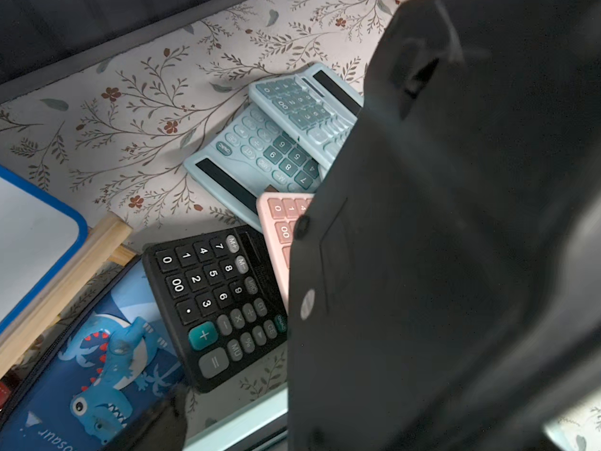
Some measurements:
how much to nudge the hand left or right for the light blue calculator at x=313, y=104
Report lengths in centimetres. Tell me briefly.
Looks like 1.1 centimetres left.
Tell the distance of the fingers tips to the glossy blue dinosaur pencil case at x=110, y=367. Report lengths in centimetres. Answer in a sentence.
I'd put it at 26.0 centimetres.
Project the fingertip-to-black calculator at x=211, y=280 vector onto the approach axis: how long is it (centimetres)? Tell me briefly.
Approximately 17.0 centimetres.
Is the black calculator at x=211, y=280 leftward or rightward of the gripper? Tell me briefly.
Left!
Forward gap along the gripper's axis between gripper tips and the light blue calculator at x=313, y=104 (centimetres)? Tell me briefly.
Around 31.1 centimetres forward.
